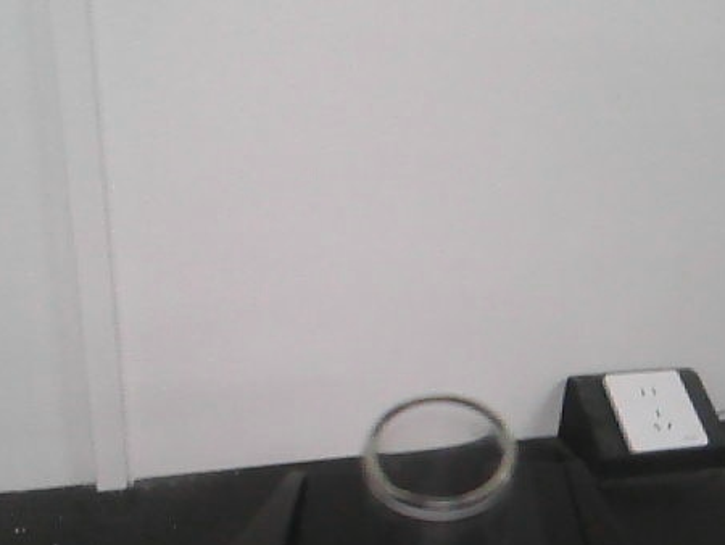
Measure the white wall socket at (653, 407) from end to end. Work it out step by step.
Physical size ~ 8.4 cm
Edge pixels: (640, 372), (670, 449)
Apparent size = sqrt((670 - 640)**2 + (449 - 372)**2) = 83 px
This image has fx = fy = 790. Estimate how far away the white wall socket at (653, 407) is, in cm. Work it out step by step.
Depth = focal length * physical size / apparent size = 790 * 8.4 / 83 = 80.0 cm
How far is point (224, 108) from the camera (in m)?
0.610
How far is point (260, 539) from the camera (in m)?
0.098
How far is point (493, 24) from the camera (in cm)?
65.0
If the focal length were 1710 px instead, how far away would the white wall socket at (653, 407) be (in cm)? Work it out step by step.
Depth = focal length * physical size / apparent size = 1710 * 8.4 / 83 = 173.1 cm
